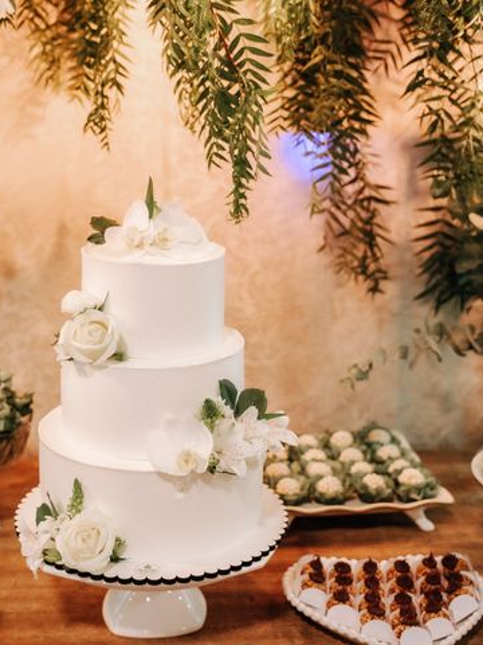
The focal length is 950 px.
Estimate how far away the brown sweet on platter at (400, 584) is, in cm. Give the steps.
Endpoints: (388, 583), (414, 583)
Physical size ≈ 4.1 cm
Size in the image = 414 - 388 = 26 px
Depth = focal length * physical size / size in the image = 950 * 4.1 / 26 = 149.8 cm
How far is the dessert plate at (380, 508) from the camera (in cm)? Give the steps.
Endpoints: (290, 516), (453, 496)
Physical size ≈ 29.0 cm
Size in the image = sqrt((453 - 290)^2 + (516 - 496)^2) = 164 px
Depth = focal length * physical size / size in the image = 950 * 29.0 / 164 = 168.0 cm
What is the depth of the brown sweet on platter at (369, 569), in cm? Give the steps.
Endpoints: (358, 573), (383, 573)
Physical size ≈ 3.8 cm
Size in the image = 383 - 358 = 25 px
Depth = focal length * physical size / size in the image = 950 * 3.8 / 25 = 144.4 cm
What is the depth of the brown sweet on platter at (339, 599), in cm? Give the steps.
Endpoints: (326, 602), (352, 602)
Physical size ≈ 3.9 cm
Size in the image = 352 - 326 = 26 px
Depth = focal length * physical size / size in the image = 950 * 3.9 / 26 = 142.5 cm
